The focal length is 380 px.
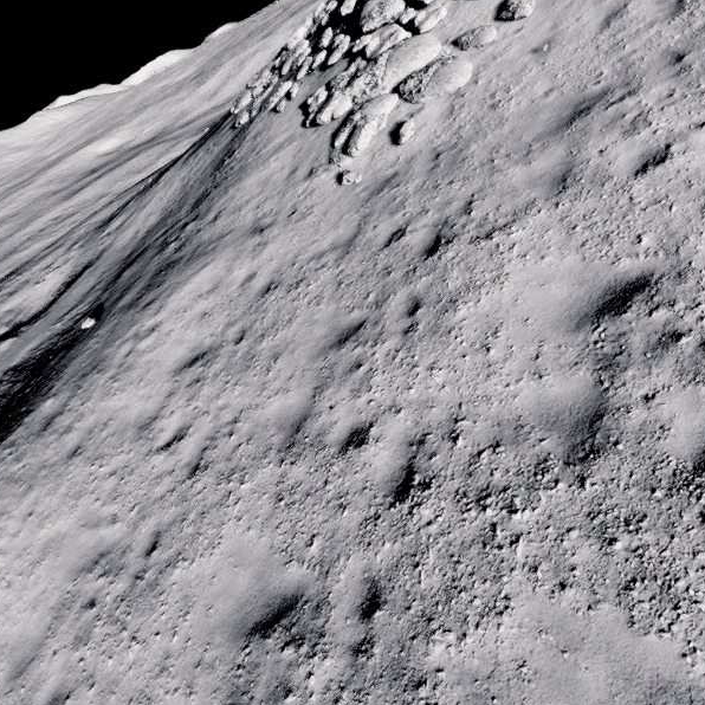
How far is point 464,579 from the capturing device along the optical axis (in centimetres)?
399

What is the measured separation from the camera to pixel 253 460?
20.8ft

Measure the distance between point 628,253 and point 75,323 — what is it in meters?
18.2

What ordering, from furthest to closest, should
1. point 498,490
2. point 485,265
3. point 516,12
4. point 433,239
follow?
point 516,12
point 433,239
point 485,265
point 498,490

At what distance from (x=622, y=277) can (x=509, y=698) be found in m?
4.76

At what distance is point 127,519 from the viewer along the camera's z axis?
7.10 m

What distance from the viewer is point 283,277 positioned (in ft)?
29.1

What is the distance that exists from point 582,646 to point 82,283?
23440 millimetres

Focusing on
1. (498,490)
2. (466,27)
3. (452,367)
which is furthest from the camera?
(466,27)

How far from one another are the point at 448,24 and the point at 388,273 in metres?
8.17

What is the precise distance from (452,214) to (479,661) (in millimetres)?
6486

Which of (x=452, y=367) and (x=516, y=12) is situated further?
(x=516, y=12)

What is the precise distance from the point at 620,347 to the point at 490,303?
1753 millimetres

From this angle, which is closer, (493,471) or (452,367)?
(493,471)

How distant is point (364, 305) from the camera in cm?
696

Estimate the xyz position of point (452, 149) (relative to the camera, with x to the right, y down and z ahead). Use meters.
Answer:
(2.16, -4.36, 8.04)

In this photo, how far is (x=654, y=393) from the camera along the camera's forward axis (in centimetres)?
400

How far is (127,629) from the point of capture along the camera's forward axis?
5793mm

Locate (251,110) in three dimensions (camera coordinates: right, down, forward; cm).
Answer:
(-479, -1152, 1803)

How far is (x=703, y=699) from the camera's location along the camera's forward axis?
9.27 ft

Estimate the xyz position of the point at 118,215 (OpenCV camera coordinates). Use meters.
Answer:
(-15.10, -8.87, 24.85)

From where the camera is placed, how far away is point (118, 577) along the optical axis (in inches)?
253

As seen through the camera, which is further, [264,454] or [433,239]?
[433,239]
